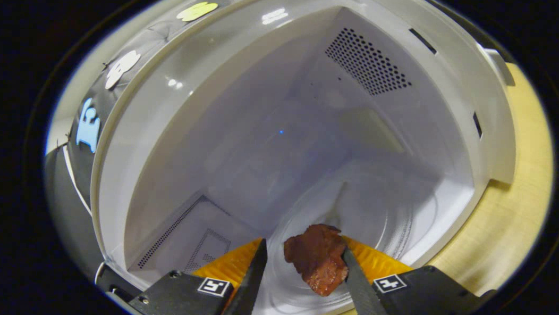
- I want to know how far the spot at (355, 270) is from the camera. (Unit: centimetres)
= 7.5
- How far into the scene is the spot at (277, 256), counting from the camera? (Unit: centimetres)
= 21.8
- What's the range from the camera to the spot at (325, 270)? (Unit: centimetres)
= 8.9
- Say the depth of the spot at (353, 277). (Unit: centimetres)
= 7.2
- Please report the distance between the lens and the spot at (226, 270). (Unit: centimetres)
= 7.7
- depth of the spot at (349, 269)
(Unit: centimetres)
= 8.1
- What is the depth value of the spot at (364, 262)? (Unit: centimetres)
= 7.5
